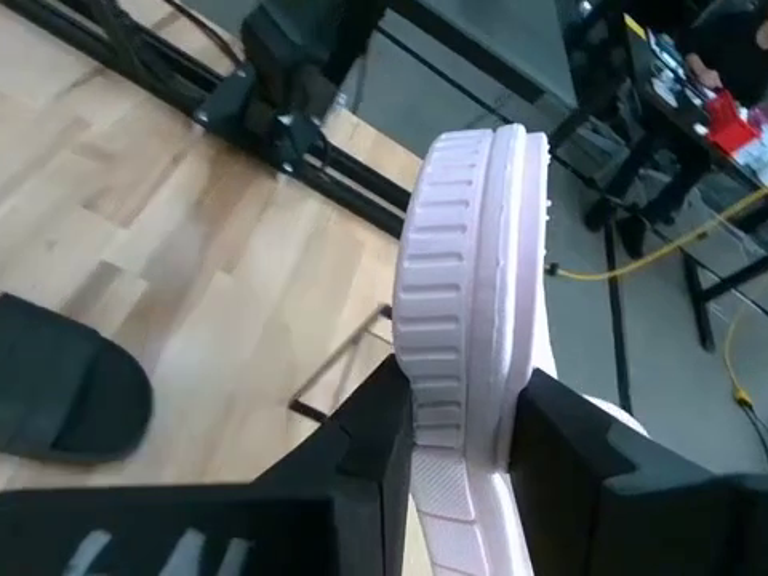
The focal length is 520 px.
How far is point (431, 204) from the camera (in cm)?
9.8
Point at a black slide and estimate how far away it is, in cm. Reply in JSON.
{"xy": [13, 381], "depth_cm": 32.6}
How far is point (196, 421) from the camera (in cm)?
43.0
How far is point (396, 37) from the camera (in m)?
2.947
